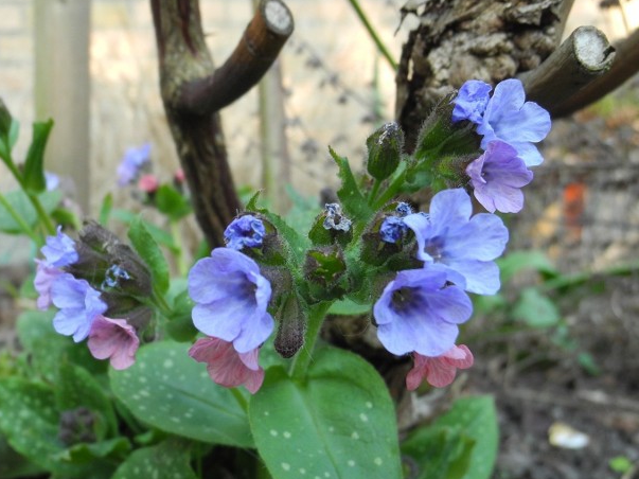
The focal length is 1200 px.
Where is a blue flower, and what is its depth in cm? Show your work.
Location: (461, 242)
Opposite edges: (431, 199), (495, 293)
Size in pixels = sqrt((495 - 431)**2 + (293 - 199)**2) = 114 px
Real size ~ 2.1 cm
Depth = focal length * real size / size in pixels = 1200 * 2.1 / 114 = 22.1 cm
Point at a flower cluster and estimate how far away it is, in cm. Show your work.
Location: (460, 234)
Opposite edges: (407, 387), (519, 82)
Size in pixels = sqrt((519 - 407)**2 + (387 - 82)**2) = 325 px
Real size ~ 6.1 cm
Depth = focal length * real size / size in pixels = 1200 * 6.1 / 325 = 22.5 cm
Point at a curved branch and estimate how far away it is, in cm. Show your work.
Location: (241, 60)
Opposite edges: (193, 112), (288, 9)
Size in pixels = sqrt((288 - 193)**2 + (112 - 9)**2) = 140 px
Real size ~ 3.4 cm
Depth = focal length * real size / size in pixels = 1200 * 3.4 / 140 = 29.1 cm
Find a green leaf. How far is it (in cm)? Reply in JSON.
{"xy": [334, 448], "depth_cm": 26.0}
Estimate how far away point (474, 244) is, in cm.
22.6
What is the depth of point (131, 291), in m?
0.26
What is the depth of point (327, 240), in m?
0.24
